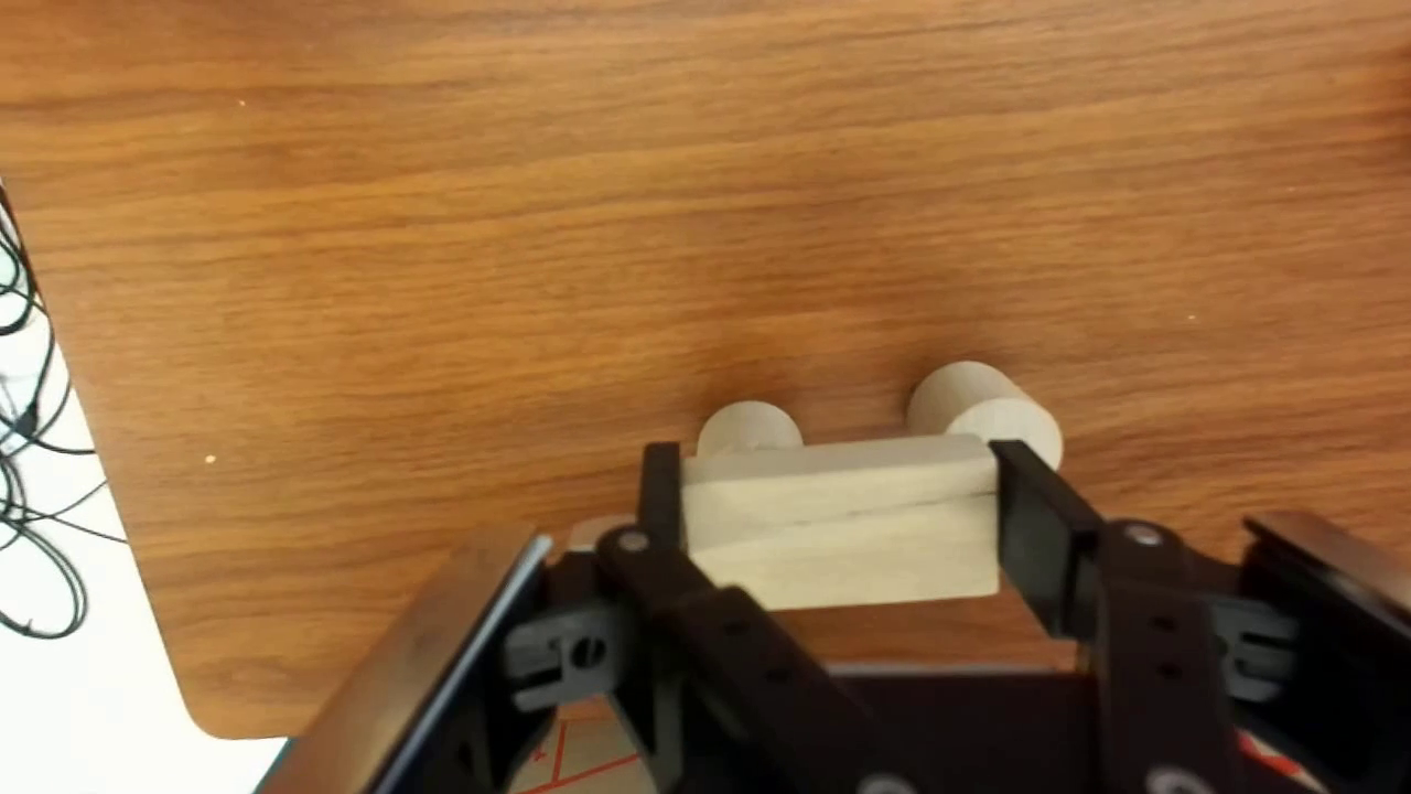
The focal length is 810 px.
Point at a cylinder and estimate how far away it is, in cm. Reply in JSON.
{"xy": [967, 400], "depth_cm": 19.1}
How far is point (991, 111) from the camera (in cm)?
19.4
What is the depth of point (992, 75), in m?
0.192
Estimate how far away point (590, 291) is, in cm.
21.2
